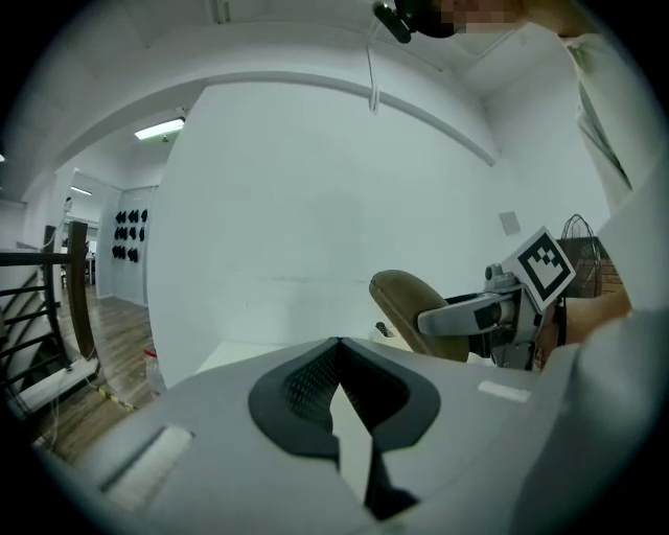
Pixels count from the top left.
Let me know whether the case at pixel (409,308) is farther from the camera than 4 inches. Yes.
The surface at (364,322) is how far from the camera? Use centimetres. 65.2 centimetres.
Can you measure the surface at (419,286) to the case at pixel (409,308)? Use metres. 0.032 metres.
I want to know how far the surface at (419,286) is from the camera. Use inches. 7.0 inches.
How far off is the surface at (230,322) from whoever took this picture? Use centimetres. 53.8 centimetres.
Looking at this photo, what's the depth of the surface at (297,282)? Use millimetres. 594 millimetres.
